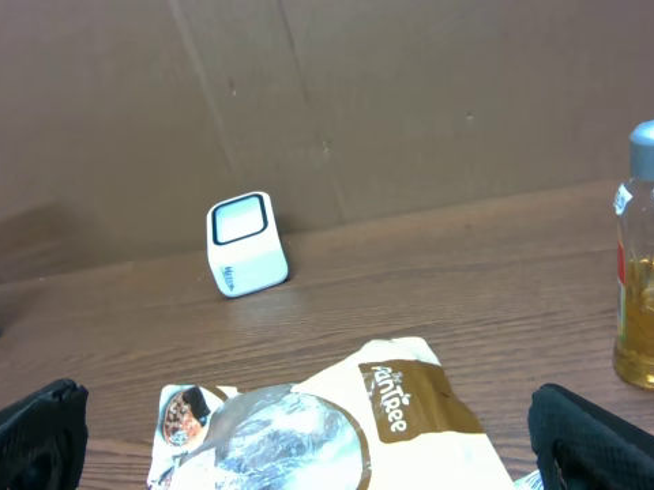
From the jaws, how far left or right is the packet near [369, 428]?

3.1 cm right.

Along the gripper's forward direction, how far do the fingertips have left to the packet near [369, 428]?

Around 13.0 cm.

